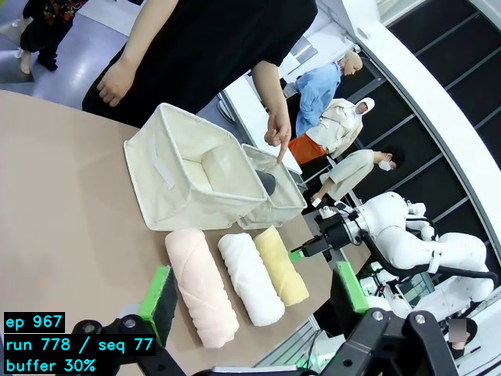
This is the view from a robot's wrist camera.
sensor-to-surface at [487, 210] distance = 298.9 cm
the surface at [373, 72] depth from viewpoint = 379.7 cm
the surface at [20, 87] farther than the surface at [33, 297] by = 82.7 cm
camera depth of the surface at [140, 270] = 43.7 cm
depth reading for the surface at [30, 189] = 33.5 cm
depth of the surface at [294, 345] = 90.8 cm
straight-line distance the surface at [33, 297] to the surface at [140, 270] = 19.5 cm
